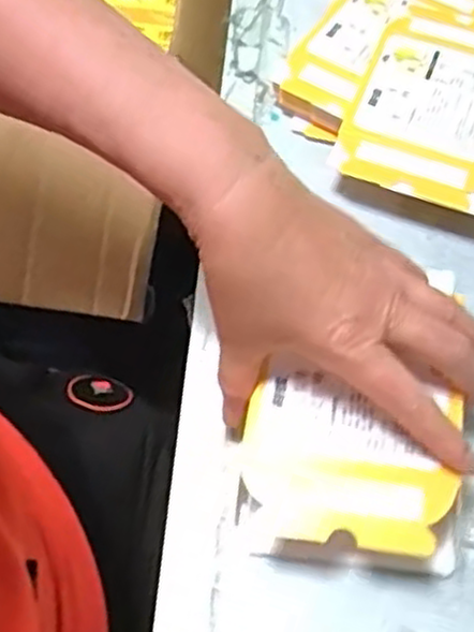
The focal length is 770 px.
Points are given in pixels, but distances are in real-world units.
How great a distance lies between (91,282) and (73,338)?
1.56 inches

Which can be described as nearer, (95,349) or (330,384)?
(330,384)

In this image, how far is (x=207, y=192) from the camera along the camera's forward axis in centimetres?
32.9

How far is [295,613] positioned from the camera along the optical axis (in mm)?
378

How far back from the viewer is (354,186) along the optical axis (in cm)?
47.7

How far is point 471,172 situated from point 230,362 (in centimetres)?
20.6

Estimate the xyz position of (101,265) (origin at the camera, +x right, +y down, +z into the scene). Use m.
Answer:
(-0.090, -0.034, 0.526)

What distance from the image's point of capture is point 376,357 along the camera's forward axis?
34.7 cm

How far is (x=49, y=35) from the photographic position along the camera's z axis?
1.075 feet

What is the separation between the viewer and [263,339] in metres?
0.359

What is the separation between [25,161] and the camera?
51.7cm

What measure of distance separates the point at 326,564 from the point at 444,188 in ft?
0.755

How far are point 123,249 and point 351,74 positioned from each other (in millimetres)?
194

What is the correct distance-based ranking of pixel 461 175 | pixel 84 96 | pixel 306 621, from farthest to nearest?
pixel 461 175 > pixel 306 621 > pixel 84 96

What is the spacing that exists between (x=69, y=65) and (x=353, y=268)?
0.152 metres

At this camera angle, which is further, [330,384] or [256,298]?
[330,384]

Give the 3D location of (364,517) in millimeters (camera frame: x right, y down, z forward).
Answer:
(58, 91, 355)

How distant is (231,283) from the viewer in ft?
1.142

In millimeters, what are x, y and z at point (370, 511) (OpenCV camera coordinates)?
(62, 89, 357)

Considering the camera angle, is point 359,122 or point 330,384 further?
point 359,122

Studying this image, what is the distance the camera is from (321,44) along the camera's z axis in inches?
21.25

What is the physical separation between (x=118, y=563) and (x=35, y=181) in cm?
24.6

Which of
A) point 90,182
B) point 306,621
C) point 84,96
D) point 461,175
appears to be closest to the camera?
point 84,96
